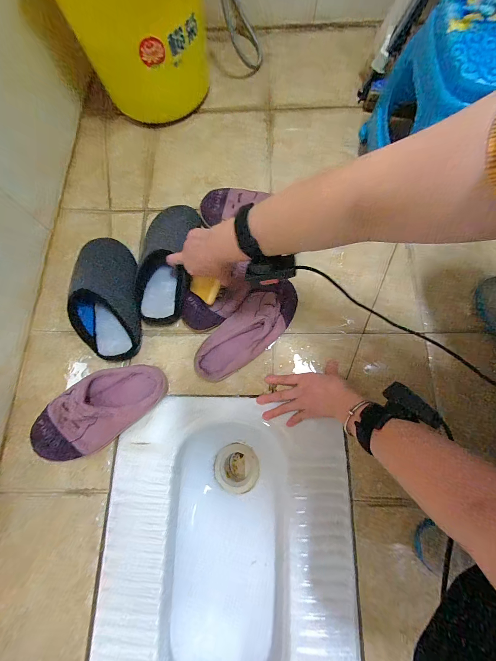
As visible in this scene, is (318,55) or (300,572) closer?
(300,572)

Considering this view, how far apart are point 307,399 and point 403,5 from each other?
0.951 m

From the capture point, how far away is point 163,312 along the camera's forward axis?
0.520 meters

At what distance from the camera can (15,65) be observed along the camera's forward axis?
32.78 inches

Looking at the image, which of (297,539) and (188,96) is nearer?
(297,539)

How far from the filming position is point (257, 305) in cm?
52.9

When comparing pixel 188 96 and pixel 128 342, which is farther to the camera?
pixel 188 96

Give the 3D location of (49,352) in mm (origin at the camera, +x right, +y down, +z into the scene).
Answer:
(-396, 43, 541)

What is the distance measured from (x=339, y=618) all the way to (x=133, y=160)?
100.2 cm

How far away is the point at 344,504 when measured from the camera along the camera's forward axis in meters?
0.469

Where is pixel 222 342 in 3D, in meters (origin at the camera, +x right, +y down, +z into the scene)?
(-0.049, 0.024, 0.517)

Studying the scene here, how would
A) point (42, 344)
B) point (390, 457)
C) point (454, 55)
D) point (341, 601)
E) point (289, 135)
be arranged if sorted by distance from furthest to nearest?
point (289, 135) > point (42, 344) > point (341, 601) > point (454, 55) > point (390, 457)

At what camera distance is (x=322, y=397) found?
454 mm

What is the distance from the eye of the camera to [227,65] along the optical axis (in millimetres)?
727

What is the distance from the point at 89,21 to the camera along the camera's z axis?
514mm

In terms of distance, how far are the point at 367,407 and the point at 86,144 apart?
86.8cm

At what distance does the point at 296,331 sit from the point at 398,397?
0.223m

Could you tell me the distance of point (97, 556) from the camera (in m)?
0.463

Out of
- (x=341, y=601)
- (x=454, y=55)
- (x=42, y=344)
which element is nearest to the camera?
(x=454, y=55)

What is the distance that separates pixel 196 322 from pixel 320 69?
79.6cm

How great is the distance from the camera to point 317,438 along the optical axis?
0.495 meters

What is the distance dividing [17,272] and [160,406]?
0.397 meters

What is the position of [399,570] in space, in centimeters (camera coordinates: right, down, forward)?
(24.5, 38.9, 43.8)
